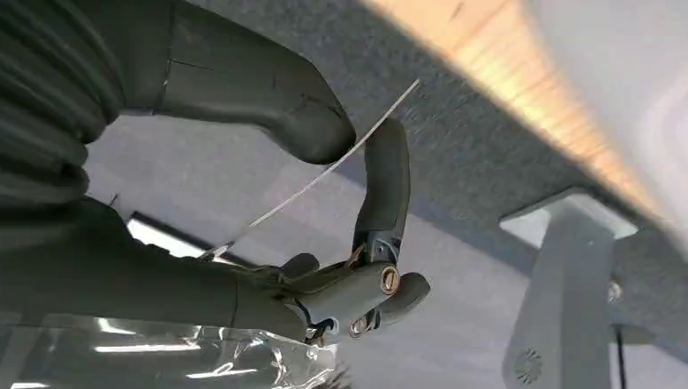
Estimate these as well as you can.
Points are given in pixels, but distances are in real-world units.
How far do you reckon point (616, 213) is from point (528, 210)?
The distance is about 24.1 centimeters.
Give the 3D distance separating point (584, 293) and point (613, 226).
Estimated: 27.4 centimeters.
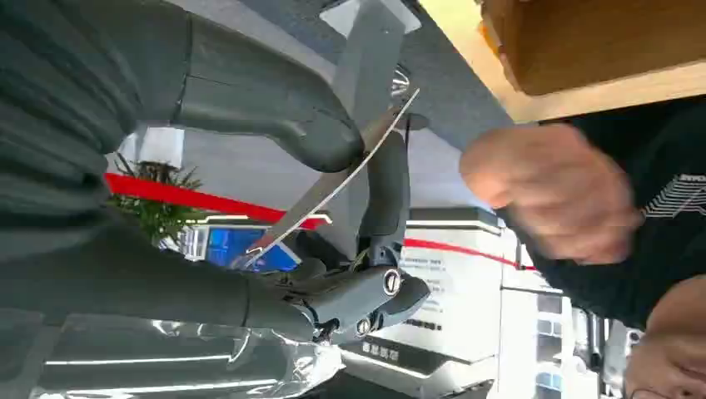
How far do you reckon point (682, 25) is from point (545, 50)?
The distance is about 5.8 centimeters.
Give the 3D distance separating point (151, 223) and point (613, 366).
Estimated: 252.4 centimeters.
